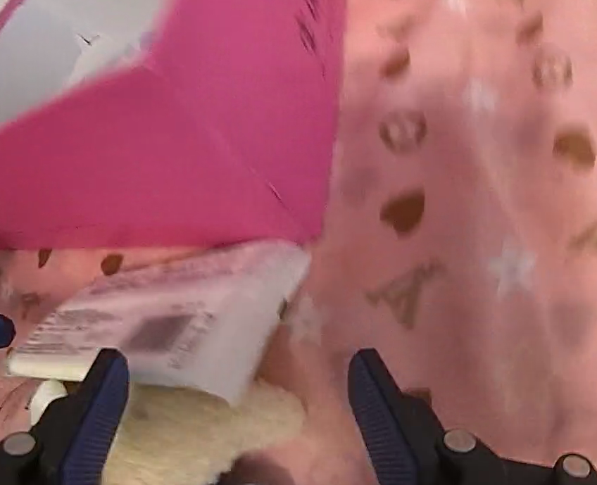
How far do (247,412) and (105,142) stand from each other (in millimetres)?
93

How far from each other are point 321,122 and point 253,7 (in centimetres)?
6.1

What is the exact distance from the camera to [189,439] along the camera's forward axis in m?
0.114

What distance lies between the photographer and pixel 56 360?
0.135 meters

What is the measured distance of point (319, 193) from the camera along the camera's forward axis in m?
0.176

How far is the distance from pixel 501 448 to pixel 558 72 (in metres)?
0.149

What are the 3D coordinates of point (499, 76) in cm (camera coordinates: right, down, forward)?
(9.1, -7.3, 16.9)

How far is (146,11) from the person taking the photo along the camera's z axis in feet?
1.104

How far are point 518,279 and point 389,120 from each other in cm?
9.0

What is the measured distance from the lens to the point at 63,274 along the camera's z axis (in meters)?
0.241

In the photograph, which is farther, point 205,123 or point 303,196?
point 303,196

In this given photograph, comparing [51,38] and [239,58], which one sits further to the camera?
[51,38]

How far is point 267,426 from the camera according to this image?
13.0 centimetres

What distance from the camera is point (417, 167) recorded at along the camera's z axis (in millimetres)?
169

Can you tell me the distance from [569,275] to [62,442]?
5.91 inches

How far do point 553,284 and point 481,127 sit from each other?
0.071 metres

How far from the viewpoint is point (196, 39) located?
104 mm

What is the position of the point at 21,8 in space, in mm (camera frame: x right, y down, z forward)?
(-250, -225, 304)

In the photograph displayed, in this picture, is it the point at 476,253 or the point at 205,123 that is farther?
the point at 476,253

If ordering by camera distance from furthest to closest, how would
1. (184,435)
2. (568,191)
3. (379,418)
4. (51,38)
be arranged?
1. (51,38)
2. (568,191)
3. (184,435)
4. (379,418)

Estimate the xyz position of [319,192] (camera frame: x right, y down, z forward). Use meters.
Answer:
(0.009, -0.020, 0.176)

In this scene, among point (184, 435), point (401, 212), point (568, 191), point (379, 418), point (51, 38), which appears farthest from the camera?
point (51, 38)

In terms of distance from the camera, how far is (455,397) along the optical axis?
0.126 meters
